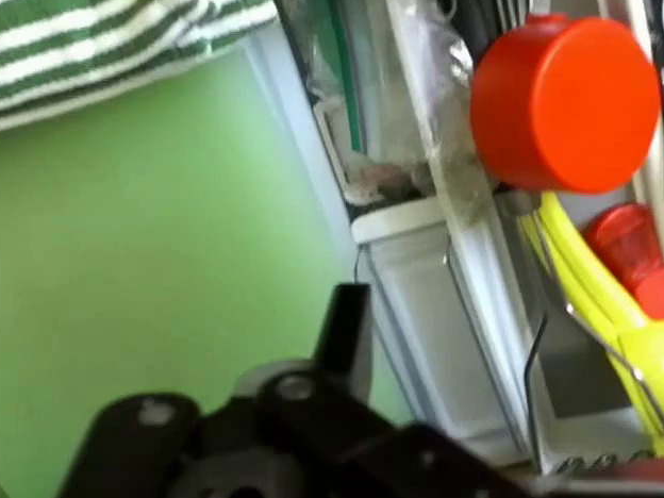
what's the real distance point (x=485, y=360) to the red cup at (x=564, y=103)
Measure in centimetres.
Approximately 18.3 cm.

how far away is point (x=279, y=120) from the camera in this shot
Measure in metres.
Approximately 0.434 m.

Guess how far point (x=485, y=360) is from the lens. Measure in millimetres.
Approximately 470 mm.

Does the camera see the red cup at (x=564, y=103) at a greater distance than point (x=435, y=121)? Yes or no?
No.

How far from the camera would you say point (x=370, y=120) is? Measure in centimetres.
Approximately 41.5 cm.

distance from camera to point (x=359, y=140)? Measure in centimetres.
Approximately 42.5 cm.

